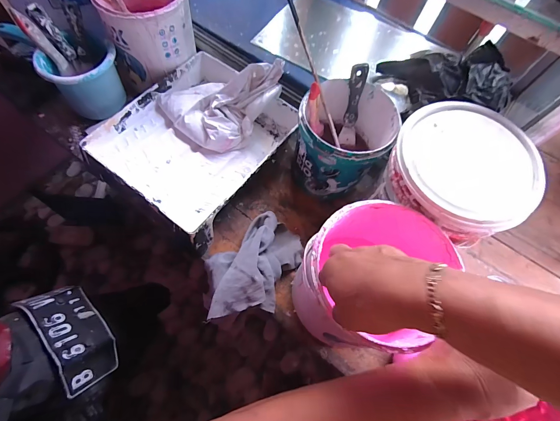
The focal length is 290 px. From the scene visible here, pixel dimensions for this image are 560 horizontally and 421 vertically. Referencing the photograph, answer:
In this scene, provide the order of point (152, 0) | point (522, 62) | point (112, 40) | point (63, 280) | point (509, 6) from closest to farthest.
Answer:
point (509, 6) → point (112, 40) → point (152, 0) → point (522, 62) → point (63, 280)

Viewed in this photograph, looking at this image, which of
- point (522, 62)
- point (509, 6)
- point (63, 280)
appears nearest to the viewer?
point (509, 6)

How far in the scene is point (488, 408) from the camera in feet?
0.790

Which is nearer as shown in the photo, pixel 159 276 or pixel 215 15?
pixel 215 15

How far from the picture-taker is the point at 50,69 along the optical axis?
543 mm

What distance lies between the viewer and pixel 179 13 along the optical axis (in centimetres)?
55.1

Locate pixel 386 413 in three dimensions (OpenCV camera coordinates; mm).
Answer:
(87, 170, 239)

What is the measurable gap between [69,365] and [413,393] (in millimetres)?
570

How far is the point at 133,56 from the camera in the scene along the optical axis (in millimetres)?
576

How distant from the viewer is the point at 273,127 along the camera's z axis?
2.157 ft

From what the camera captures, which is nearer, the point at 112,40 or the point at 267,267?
the point at 267,267

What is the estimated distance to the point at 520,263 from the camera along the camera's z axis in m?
0.581

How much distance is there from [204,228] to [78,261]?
0.875 meters

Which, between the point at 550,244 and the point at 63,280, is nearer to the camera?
the point at 550,244

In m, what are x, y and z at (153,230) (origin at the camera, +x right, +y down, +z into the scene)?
(-0.526, 0.084, 1.146)

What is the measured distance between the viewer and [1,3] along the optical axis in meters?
0.583

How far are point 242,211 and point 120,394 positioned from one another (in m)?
0.827

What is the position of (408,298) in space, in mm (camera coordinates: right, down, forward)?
(89, 62, 208)

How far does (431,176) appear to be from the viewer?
1.251 feet

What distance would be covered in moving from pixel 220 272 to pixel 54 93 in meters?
0.516

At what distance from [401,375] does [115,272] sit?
3.738ft

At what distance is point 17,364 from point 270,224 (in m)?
0.490

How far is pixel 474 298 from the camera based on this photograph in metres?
0.189
